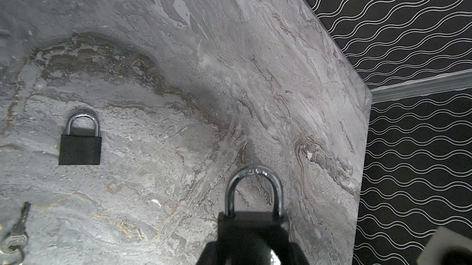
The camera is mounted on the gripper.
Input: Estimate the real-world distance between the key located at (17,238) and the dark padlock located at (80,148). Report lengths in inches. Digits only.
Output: 3.4
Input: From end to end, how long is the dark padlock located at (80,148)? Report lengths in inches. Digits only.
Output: 2.0
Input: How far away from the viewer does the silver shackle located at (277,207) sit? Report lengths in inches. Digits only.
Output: 3.6
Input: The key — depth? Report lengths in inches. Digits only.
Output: 7.0
